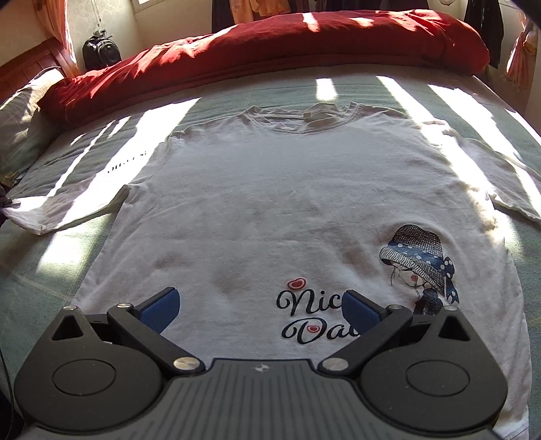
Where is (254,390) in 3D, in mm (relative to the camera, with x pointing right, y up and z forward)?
(-2, -35, 48)

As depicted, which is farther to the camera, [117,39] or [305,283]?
[117,39]

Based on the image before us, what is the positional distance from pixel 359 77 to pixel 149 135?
0.48 meters

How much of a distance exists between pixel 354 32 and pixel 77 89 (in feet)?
3.71

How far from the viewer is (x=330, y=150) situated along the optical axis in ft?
0.97

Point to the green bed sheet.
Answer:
(37, 270)

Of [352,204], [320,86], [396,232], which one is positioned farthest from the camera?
[320,86]

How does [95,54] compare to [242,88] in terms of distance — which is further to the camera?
[95,54]

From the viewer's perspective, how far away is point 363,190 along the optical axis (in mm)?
242

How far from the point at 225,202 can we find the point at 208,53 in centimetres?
57.7

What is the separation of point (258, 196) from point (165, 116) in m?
0.41

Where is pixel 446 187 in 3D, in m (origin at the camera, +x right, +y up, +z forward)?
(0.204, 0.050, 0.221)

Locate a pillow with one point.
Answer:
[24, 111]

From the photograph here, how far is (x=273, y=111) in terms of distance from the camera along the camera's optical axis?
39.8 centimetres

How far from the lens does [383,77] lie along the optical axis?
459 mm

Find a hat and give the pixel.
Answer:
(416, 260)

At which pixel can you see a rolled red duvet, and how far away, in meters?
(270,37), 0.535 meters

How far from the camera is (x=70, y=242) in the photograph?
0.29m

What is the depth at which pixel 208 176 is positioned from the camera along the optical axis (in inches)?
12.02

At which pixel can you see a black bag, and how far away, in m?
(100,50), 1.108 m

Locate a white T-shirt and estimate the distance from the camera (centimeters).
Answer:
(270, 189), 26.8 centimeters

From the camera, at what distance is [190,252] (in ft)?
0.77

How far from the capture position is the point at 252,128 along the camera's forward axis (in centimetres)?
37.3
